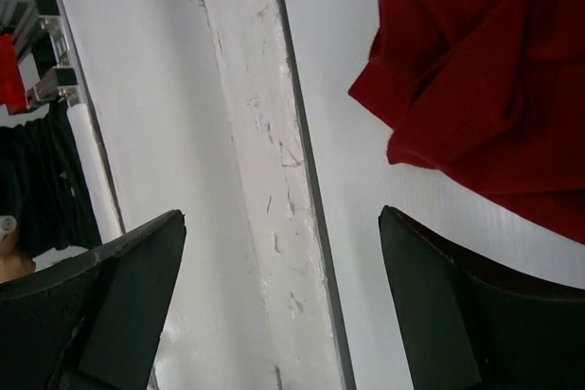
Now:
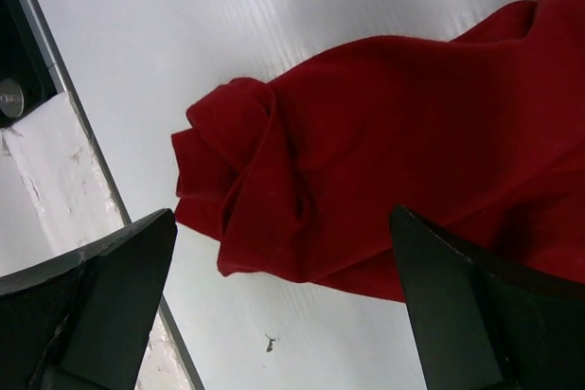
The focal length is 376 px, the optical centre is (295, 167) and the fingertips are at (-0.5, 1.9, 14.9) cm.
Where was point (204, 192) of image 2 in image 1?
[397, 64]
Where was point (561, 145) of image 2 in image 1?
out of view
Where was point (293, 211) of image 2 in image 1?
[503, 107]
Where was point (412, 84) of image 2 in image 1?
out of view
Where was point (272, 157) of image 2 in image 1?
[497, 34]
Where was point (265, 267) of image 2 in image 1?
[442, 165]
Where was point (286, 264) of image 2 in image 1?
[465, 169]
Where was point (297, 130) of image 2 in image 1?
[539, 5]
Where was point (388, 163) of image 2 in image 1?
out of view
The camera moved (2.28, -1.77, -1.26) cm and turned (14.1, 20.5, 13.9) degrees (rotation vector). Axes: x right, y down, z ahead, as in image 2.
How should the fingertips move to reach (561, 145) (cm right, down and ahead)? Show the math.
Match in image 1: out of view, so can't triangulate
Estimated depth ≈ 13.4 cm
Right of the camera ≈ 9.7 cm
Down from the camera ≈ -0.8 cm
From the fingertips = (right, down, depth) - fingertips = (9.7, -0.8, 13.4) - (-0.5, 1.9, 14.9) = (10.2, -2.7, -1.5) cm
Would the fingertips close on that exact spot? no
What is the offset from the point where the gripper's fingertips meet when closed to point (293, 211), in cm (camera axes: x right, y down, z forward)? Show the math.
Match in image 1: (503, 107)
Lens distortion: small
Without the rotation = (503, 107) rotated by (-14.1, -20.5, -13.9) degrees = (342, 175)
Shift in x = 342 - 293 = 49 px
Pixels from centre = 342 - 295 = 47 px
Depth = (focal length × move right - pixels from centre × move ahead) / shift = (376 × 2.28 - 47 × (-1.26)) / 49 = (857.28 - (-59.22)) / 49 = 916.5 / 49 = 18.7 cm
Right of the camera = (x - centre x) × depth / focal length = (293 - 295) × 18.7 / 376 = -0.1 cm
Down from the camera = (y - centre y) × depth / focal length = (211 - 167) × 18.7 / 376 = 2.2 cm
From the fingertips = (right, down, depth) - fingertips = (-0.1, 2.2, 18.7) - (-0.5, 1.9, 14.9) = (0.4, 0.3, 3.8) cm
Would the fingertips close on that exact spot? no
